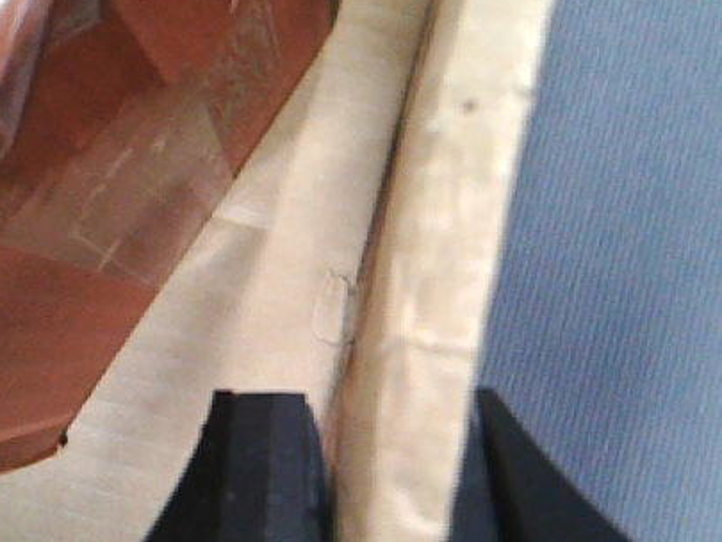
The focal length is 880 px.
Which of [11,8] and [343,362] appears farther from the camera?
[343,362]

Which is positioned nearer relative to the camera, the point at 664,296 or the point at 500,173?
the point at 500,173

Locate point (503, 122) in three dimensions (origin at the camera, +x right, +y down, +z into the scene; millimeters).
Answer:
(12, -12, 74)

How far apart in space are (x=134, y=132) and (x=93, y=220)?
0.020 metres

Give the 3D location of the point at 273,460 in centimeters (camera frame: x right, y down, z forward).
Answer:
(-0.9, 2.0, 9.6)

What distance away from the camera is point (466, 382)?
0.075 metres

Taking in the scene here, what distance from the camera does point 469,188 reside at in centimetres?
7.4

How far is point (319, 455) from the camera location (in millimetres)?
99

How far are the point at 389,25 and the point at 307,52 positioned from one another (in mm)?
34

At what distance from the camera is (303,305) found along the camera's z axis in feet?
0.848

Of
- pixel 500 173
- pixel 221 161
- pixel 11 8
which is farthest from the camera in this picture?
pixel 221 161

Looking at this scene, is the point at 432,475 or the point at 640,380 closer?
the point at 432,475

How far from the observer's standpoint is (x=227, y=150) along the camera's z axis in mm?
235

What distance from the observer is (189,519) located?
0.290ft

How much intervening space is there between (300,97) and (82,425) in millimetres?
115

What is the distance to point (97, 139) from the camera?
157 mm

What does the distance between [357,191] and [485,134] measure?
0.635 feet

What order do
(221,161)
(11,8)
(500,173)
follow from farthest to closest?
1. (221,161)
2. (11,8)
3. (500,173)

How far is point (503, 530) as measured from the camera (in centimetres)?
8.6

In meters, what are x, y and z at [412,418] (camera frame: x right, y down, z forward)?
(0.004, 0.012, 0.075)

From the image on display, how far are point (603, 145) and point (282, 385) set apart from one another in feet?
0.408

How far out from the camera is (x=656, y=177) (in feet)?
0.907

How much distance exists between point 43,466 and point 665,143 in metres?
0.207
